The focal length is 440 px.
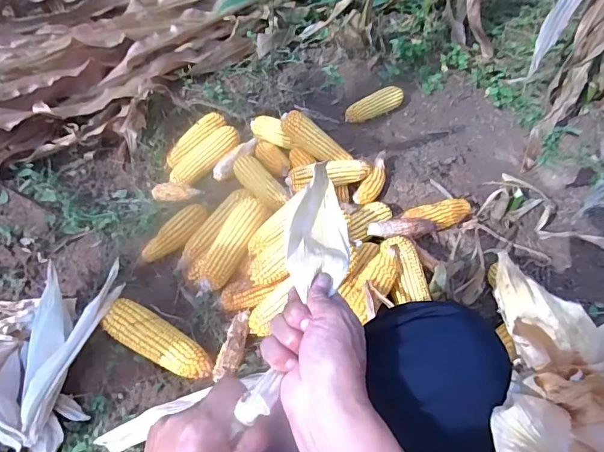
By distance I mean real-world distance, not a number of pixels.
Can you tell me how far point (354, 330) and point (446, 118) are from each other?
1141 mm

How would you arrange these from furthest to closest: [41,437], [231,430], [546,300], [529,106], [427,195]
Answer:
[529,106] > [427,195] > [41,437] > [231,430] > [546,300]

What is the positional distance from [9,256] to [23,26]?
80.0cm

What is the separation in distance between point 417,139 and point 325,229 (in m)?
0.859

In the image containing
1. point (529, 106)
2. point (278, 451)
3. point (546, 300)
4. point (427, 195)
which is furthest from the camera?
point (529, 106)

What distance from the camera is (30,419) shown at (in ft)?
2.111

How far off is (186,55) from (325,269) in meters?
1.120

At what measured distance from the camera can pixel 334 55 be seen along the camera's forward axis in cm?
135.0

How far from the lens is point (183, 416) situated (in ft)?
0.988

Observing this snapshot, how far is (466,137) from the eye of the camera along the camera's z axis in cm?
125.9

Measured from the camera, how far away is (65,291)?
82.6 centimetres

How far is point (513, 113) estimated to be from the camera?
1334mm

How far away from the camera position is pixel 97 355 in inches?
29.41

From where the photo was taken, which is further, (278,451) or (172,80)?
(172,80)

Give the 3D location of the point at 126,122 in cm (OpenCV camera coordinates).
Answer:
(-38.5, -22.8, 96.6)

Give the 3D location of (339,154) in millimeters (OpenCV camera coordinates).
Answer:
(86, -163, 1004)

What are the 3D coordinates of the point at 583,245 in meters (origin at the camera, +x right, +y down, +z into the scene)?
(0.629, 0.044, 0.980)

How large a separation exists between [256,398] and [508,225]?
859 mm

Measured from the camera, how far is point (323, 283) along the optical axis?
1.227ft

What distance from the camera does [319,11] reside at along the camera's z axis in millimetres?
1546

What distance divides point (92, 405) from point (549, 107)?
1.380 m

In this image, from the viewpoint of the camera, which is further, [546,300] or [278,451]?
[278,451]

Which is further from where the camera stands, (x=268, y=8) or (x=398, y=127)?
(x=268, y=8)
